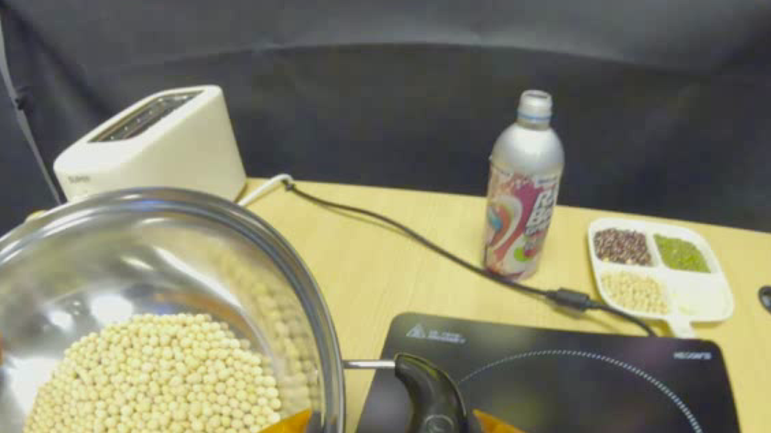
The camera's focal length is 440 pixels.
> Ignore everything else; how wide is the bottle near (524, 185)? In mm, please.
Probably around 64 mm.
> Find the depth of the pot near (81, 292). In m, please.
Depth: 0.209 m.
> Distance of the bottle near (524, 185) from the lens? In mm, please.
About 365 mm.
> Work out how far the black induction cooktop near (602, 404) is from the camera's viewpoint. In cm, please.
That's 25.5 cm.
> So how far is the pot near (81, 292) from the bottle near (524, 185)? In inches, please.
13.6 in
